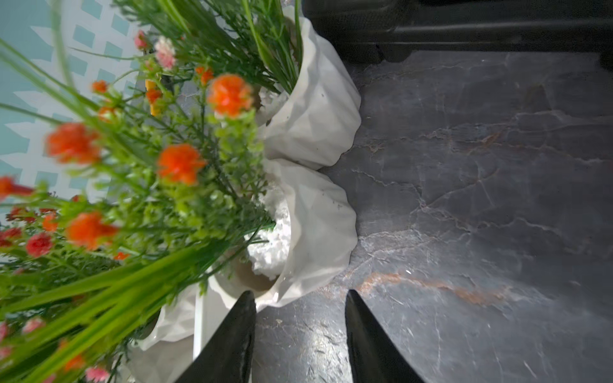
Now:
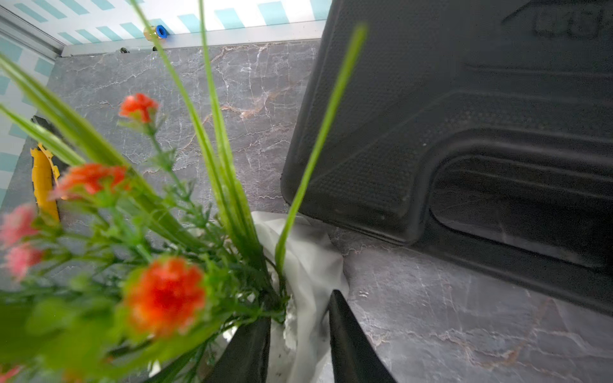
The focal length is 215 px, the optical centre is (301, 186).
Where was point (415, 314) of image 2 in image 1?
[409, 123]
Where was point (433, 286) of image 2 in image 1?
[429, 97]
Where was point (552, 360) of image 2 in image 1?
[528, 136]
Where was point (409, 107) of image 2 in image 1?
out of view
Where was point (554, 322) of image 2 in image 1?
[538, 104]
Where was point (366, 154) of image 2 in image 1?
out of view
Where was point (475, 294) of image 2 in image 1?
[465, 96]
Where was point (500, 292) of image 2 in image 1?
[490, 89]
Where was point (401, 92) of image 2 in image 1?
out of view
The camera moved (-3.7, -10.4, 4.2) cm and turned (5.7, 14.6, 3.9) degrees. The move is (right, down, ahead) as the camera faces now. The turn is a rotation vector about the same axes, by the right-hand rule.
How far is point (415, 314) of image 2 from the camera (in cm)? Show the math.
Match in image 1: (409, 123)
Lens distortion: small, but non-square pixels can throw off triangulation
Estimated depth ≈ 13.3 cm
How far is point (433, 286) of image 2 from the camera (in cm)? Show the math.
Match in image 1: (429, 97)
Lens distortion: small, but non-square pixels can throw off triangulation
Estimated depth ≈ 13.2 cm
